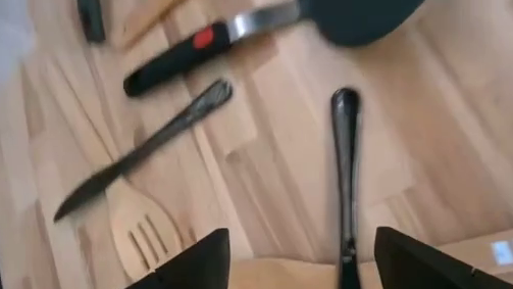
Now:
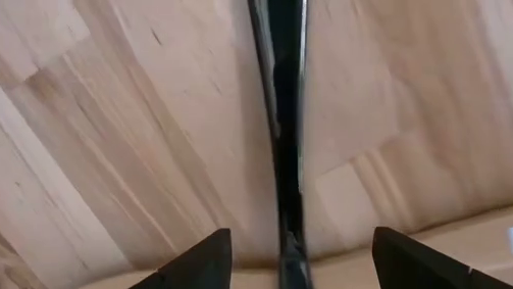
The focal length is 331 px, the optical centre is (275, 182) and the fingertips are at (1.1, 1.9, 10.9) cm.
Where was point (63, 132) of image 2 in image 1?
[237, 181]
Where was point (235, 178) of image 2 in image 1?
[319, 209]
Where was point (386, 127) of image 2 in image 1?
[407, 181]
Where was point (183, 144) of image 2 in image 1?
[294, 191]
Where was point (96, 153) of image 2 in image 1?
[250, 194]
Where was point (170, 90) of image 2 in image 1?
[292, 163]
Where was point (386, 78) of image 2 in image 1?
[405, 156]
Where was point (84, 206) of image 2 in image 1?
[238, 223]
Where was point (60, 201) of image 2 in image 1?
[227, 219]
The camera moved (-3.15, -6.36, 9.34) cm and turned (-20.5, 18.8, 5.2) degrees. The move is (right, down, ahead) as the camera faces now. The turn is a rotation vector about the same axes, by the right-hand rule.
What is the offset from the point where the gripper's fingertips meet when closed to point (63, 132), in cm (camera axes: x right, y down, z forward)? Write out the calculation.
Match in image 1: (237, 181)
Lens distortion: small
Without the rotation = (237, 181) rotated by (20.5, -18.8, -5.2) degrees = (104, 59)
Shift in y = 59 - 132 = -73 px
Pixels from centre = 59 - 182 = -123 px
Depth = (focal length * move down - pixels from centre * move ahead) / shift = (331 * (-6.36) - (-123) * 9.34) / (-73) = (-2105.16 - (-1148.82)) / (-73) = -956.34 / (-73) = 13.1 cm
Right of the camera = (x - centre x) * depth / focal length = (63 - 275) * 13.1 / 331 = -8.4 cm
Down from the camera = (y - centre y) * depth / focal length = (132 - 182) * 13.1 / 331 = -2.0 cm
From the fingertips = (right, down, depth) - fingertips = (-8.4, -2.0, 13.1) - (1.1, 1.9, 10.9) = (-9.5, -3.9, 2.2) cm
Between the fingers? no
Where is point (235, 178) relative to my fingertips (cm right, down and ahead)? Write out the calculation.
Match in image 1: (319, 209)
Lens distortion: small
Without the rotation = (319, 209) rotated by (20.5, -18.8, -5.2) degrees = (205, 88)
Shift in y = 88 - 178 = -90 px
Pixels from centre = 88 - 182 = -94 px
Depth = (focal length * move down - pixels from centre * move ahead) / shift = (331 * (-6.36) - (-94) * 9.34) / (-90) = (-2105.16 - (-877.96)) / (-90) = -1227.2 / (-90) = 13.6 cm
Right of the camera = (x - centre x) * depth / focal length = (235 - 275) * 13.6 / 331 = -1.6 cm
Down from the camera = (y - centre y) * depth / focal length = (178 - 182) * 13.6 / 331 = -0.2 cm
From the fingertips = (right, down, depth) - fingertips = (-1.6, -0.2, 13.6) - (1.1, 1.9, 10.9) = (-2.7, -2.1, 2.7) cm
Between the fingers? no
